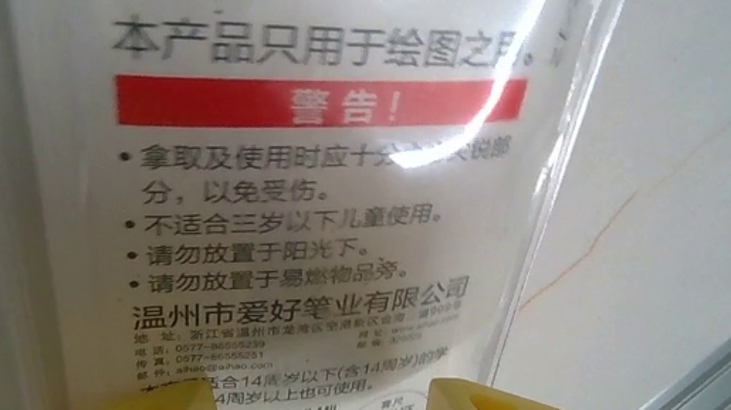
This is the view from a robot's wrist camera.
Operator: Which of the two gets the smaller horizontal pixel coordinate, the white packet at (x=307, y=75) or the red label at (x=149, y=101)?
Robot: the red label
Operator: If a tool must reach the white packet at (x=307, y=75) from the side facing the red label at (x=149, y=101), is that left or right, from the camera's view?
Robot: left
